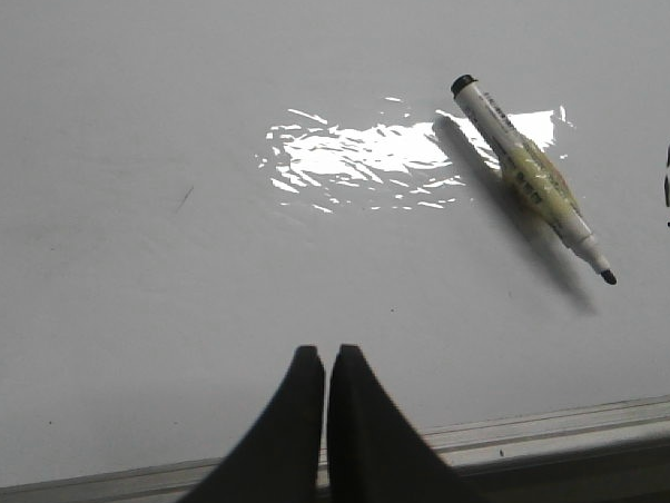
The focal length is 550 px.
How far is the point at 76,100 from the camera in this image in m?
0.280

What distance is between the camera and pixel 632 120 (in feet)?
1.041

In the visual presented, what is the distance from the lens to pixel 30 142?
0.269 metres

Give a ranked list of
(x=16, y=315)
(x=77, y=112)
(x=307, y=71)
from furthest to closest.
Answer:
1. (x=307, y=71)
2. (x=77, y=112)
3. (x=16, y=315)

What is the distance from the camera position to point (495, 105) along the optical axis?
0.285m

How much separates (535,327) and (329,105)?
0.514 feet

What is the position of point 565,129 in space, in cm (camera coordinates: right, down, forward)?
(13.0, -6.9, 31.1)

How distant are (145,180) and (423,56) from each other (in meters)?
0.174

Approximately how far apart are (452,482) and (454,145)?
25.2cm

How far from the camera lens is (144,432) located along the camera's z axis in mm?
234

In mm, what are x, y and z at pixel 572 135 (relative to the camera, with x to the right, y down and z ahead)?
(134, -66, 310)

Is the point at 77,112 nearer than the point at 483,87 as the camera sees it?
Yes

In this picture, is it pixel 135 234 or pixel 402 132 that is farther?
pixel 402 132

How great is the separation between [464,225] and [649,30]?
0.604ft

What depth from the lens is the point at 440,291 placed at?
0.881 feet

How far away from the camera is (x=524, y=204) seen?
0.956 feet

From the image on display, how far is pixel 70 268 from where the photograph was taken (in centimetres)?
25.2

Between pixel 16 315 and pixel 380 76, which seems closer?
pixel 16 315

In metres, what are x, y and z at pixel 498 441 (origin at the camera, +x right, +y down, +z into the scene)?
(0.070, 0.082, 0.243)

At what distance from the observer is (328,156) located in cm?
29.0

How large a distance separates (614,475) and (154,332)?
0.209 m

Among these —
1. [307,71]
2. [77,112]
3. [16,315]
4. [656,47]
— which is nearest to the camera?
[16,315]

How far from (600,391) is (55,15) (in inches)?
13.20
